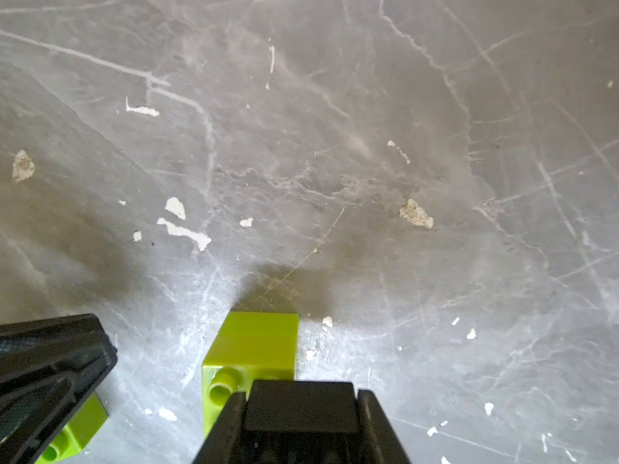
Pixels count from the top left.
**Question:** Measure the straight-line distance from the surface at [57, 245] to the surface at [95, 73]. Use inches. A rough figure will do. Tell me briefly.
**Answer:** Roughly 3 in in a straight line.

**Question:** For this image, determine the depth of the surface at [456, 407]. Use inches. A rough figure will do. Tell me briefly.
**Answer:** Roughly 6 in.

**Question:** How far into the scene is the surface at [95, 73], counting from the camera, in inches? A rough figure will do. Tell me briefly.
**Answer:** 5 in from the camera.

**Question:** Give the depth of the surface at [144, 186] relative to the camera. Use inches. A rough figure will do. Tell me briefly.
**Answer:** Its depth is about 5 in.

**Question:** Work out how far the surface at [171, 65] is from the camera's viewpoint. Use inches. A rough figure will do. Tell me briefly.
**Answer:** Estimated at 5 in.

